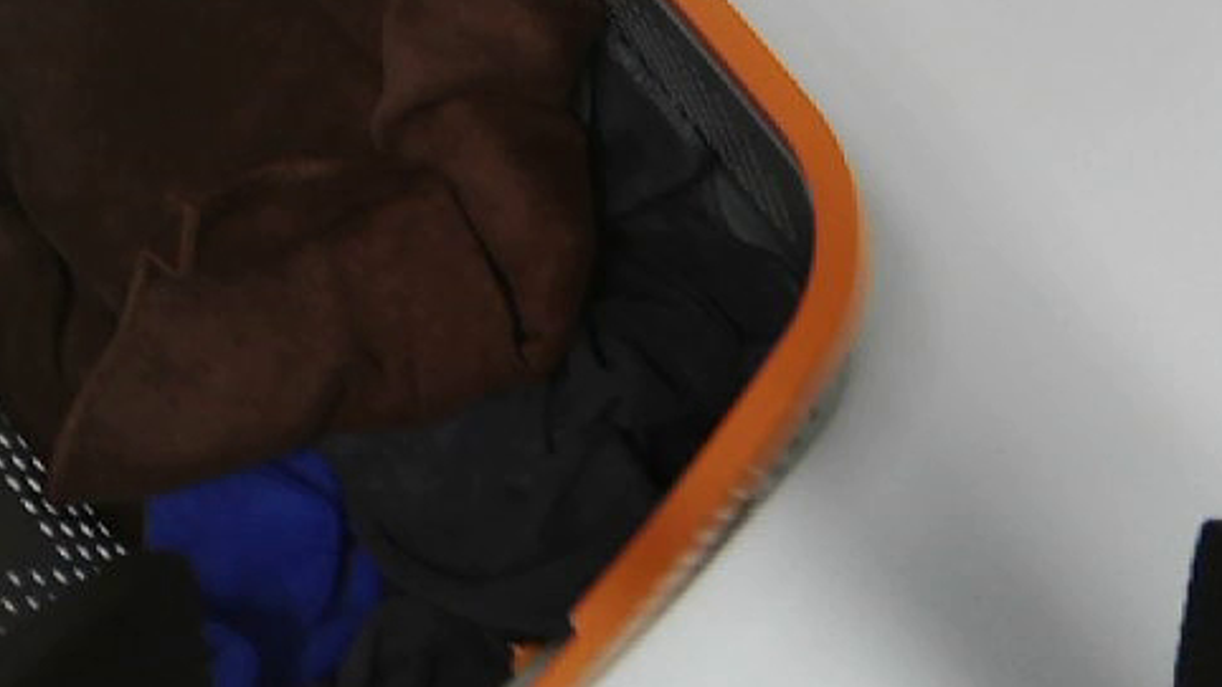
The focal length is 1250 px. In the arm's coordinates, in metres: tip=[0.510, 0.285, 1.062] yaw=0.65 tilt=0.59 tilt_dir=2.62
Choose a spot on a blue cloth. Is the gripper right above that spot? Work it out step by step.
Blue cloth: at (270, 556)
Where the gripper would land: (897, 551)
Gap right in the image ≈ -0.201 m
Gap up in the image ≈ -0.003 m
Image right, in the arm's axes = (cos(yaw), sin(yaw)) = (cos(0.65), sin(0.65)) = (0.796, 0.605)
Image up, in the arm's axes = (-sin(yaw), cos(yaw)) = (-0.605, 0.796)
Move = gap right · image right + gap up · image up = -0.201 · (0.796, 0.605) + (-0.003) · (-0.605, 0.796) = (-0.158, -0.124) m
New position = tip + move = (0.510, 0.285) + (-0.158, -0.124) = (0.352, 0.161) m
Distance to move = √((-0.158)² + (-0.124)²) = 0.201 m
Lined up (within 0.02 m)? 0.201 ≥ 0.02, so no
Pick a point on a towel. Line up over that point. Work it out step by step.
Towel: at (259, 125)
Where the gripper would land: (897, 551)
Gap right in the image ≈ -0.216 m
Gap up in the image ≈ 0.145 m
Image right, in the arm's axes = (cos(yaw), sin(yaw)) = (cos(0.65), sin(0.65)) = (0.796, 0.605)
Image up, in the arm's axes = (-sin(yaw), cos(yaw)) = (-0.605, 0.796)
Move = gap right · image right + gap up · image up = -0.216 · (0.796, 0.605) + 0.145 · (-0.605, 0.796) = (-0.260, -0.015) m
New position = tip + move = (0.510, 0.285) + (-0.260, -0.015) = (0.250, 0.270) m
Distance to move = √((-0.260)² + (-0.015)²) = 0.260 m
Lined up before moving (within 0.02 m)? 0.260 ≥ 0.02, so no
